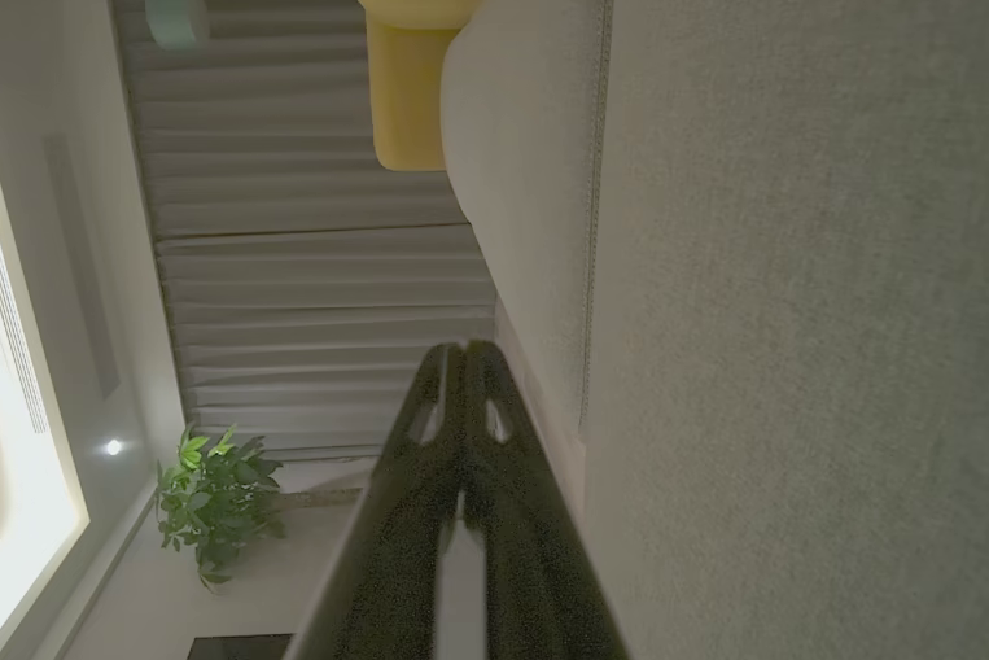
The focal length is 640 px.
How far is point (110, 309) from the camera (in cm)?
383.5
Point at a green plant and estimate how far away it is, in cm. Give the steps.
Pixel: (215, 501)
Opposite edges: (215, 436), (224, 581)
Apparent span = sqrt((224 - 215)**2 + (581 - 436)**2) = 145 px
Real span ~ 79.9 cm
Distance = focal length * real span / apparent span = 640 * 79.9 / 145 = 352.7 cm
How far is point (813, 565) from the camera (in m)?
0.180
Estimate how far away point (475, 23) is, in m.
1.260
